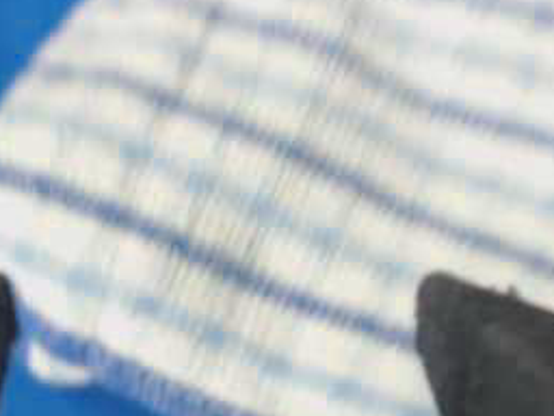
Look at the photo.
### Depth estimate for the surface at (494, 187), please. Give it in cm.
30.1 cm

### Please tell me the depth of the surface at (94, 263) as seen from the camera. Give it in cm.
27.1 cm

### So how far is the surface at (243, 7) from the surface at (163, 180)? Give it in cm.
5.3 cm

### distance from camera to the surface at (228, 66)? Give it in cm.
30.6 cm

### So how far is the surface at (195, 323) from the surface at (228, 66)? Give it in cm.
6.3 cm

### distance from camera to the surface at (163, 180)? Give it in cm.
28.3 cm

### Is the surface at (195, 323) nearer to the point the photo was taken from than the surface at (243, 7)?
yes

